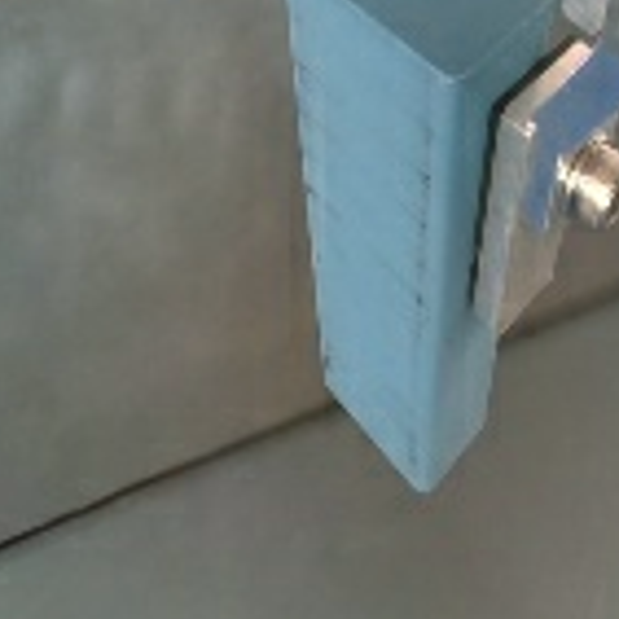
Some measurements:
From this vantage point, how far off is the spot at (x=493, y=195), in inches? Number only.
4.8
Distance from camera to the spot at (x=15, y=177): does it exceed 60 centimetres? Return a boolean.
False
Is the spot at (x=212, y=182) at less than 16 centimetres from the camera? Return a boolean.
False
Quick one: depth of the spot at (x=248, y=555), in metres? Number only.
0.377
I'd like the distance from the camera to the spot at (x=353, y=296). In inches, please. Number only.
6.5
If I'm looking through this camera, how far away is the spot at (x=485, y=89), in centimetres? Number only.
10.8
